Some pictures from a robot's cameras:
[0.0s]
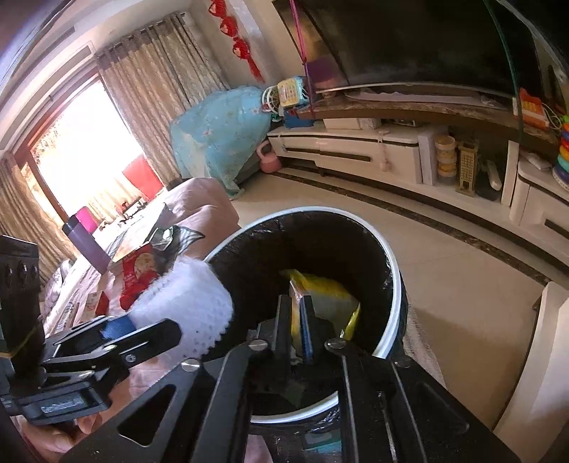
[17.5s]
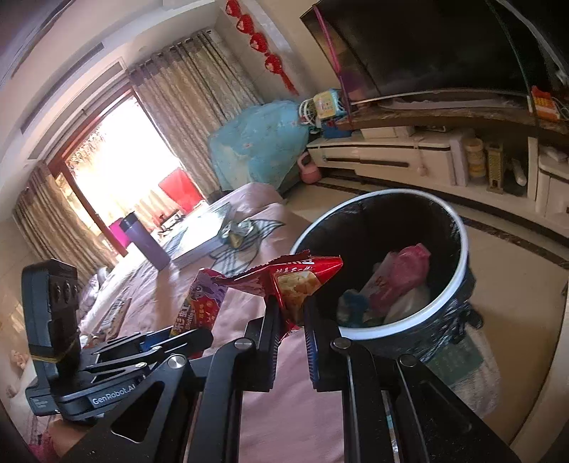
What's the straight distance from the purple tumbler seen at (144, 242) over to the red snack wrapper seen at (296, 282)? 0.58 m
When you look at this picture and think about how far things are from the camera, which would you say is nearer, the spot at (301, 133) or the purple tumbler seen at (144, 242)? the purple tumbler seen at (144, 242)
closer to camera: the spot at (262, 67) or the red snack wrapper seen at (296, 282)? the red snack wrapper seen at (296, 282)
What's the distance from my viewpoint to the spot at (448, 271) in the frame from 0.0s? 0.57 m
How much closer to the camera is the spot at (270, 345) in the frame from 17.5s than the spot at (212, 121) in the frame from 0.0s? 1.41 m
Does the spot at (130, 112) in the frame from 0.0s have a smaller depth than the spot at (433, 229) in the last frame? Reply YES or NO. NO
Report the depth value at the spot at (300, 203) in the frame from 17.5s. 1.54 m
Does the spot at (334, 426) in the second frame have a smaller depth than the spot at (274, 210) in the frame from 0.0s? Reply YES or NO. YES
